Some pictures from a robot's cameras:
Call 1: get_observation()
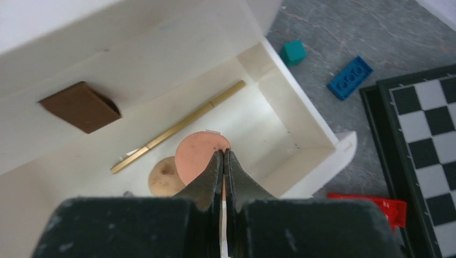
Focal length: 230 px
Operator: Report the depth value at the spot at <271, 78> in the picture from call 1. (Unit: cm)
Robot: 19.7 centimetres.
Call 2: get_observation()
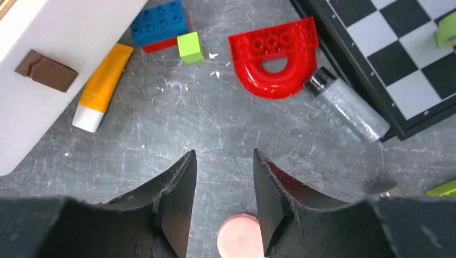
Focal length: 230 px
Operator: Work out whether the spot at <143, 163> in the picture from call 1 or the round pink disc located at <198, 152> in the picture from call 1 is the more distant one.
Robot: The spot at <143, 163> in the picture from call 1.
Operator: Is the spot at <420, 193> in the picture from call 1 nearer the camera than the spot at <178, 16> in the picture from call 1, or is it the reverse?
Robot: The spot at <178, 16> in the picture from call 1.
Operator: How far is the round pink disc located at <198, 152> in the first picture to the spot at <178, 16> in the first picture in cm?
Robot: 8.5 centimetres.
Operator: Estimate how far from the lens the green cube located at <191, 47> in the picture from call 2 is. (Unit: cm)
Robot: 26.7 centimetres.
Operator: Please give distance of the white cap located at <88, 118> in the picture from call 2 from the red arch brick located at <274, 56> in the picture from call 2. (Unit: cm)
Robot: 23.3 centimetres.
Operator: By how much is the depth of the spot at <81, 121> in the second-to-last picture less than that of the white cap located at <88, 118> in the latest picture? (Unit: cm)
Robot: 16.6 centimetres.
